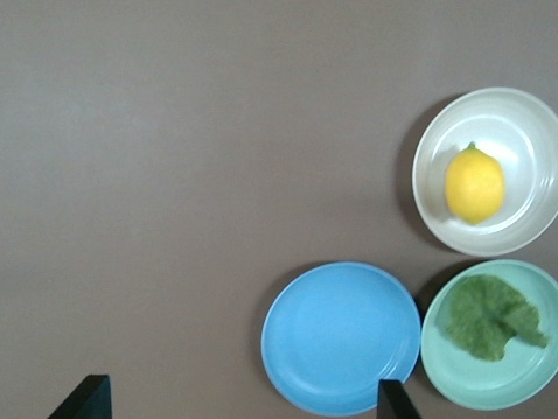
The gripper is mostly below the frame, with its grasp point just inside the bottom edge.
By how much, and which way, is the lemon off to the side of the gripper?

right 9 inches

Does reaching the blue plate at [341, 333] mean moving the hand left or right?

right

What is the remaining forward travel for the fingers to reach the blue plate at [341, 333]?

16 inches

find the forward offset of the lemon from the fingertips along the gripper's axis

13 inches

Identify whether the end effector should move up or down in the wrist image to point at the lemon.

up

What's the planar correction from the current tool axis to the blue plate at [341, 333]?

right 4 inches; down 4 inches

